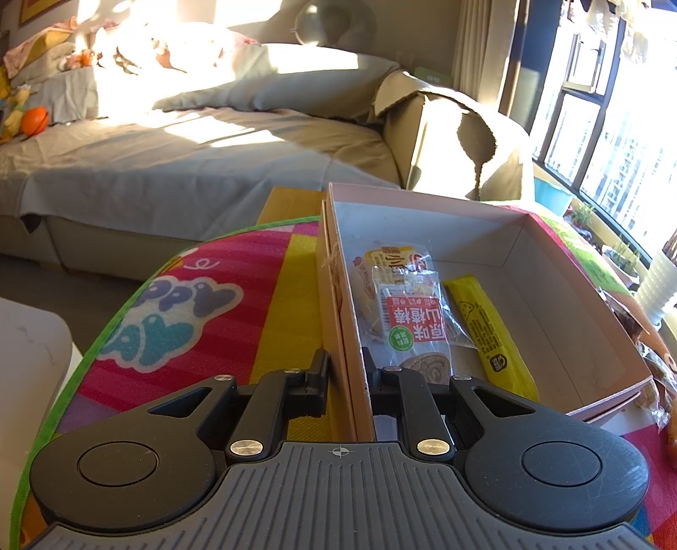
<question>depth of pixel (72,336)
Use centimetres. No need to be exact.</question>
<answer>Around 66 centimetres</answer>
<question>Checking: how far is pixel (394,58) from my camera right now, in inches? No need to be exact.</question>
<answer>Around 41 inches</answer>
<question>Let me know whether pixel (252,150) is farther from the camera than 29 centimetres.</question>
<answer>Yes</answer>
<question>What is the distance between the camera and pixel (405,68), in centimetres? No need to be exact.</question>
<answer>Around 101 centimetres</answer>
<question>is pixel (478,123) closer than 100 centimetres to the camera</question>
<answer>Yes</answer>
